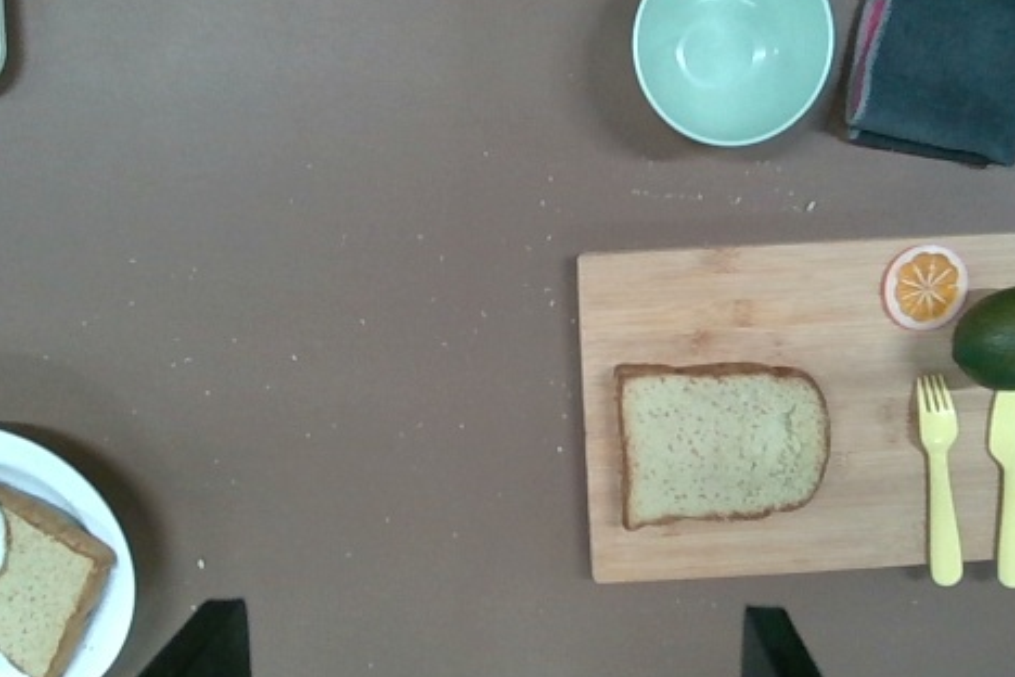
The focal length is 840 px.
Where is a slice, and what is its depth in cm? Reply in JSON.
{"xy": [723, 441], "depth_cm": 56.4}
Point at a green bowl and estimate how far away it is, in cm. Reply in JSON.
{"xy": [734, 22], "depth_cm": 52.8}
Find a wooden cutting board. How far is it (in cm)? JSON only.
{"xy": [773, 304], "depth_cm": 56.5}
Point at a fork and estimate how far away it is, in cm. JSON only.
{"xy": [931, 391], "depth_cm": 57.1}
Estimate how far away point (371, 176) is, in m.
0.559
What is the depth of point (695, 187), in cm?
56.3
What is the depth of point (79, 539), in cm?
57.0
